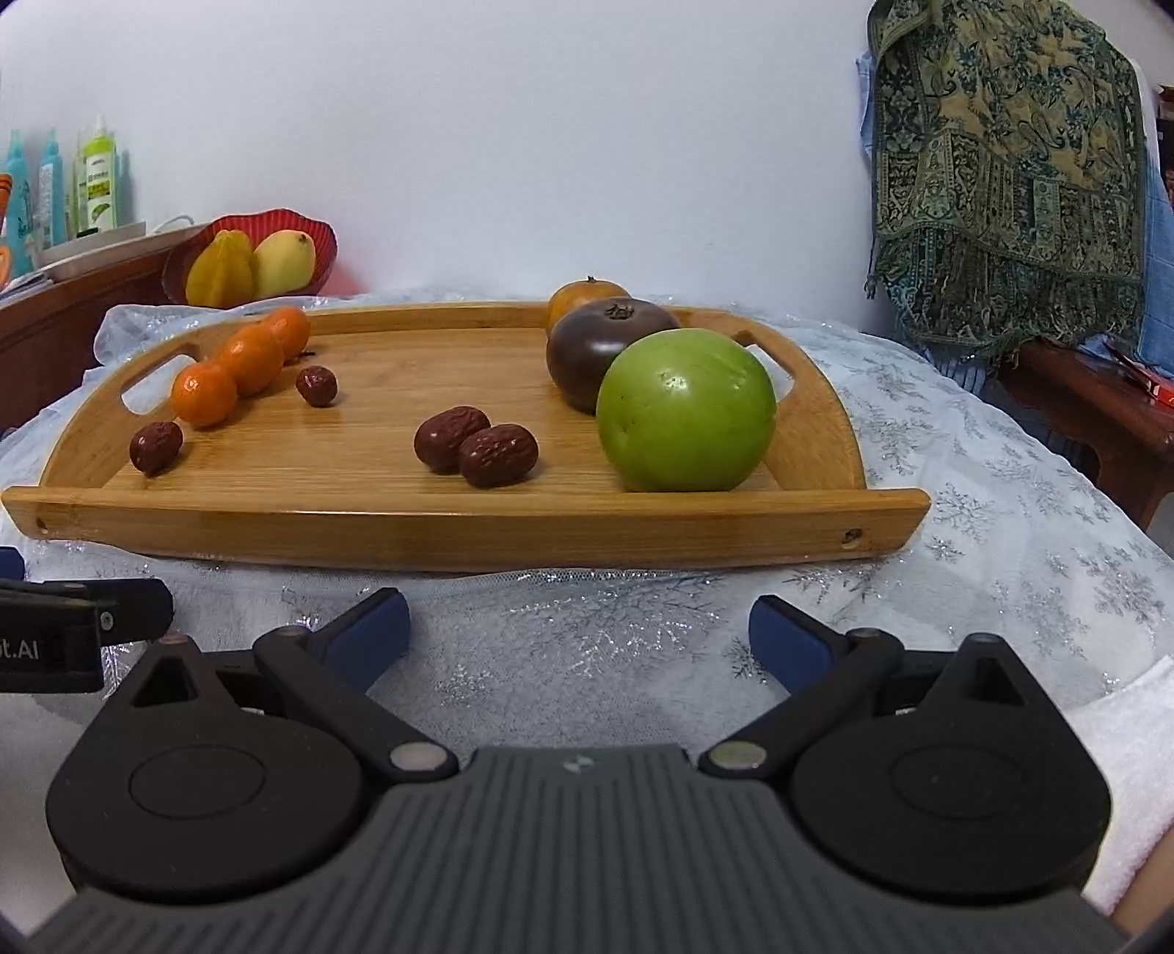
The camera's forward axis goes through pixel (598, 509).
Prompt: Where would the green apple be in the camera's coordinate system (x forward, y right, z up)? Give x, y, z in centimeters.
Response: [15.8, 3.1, 2.0]

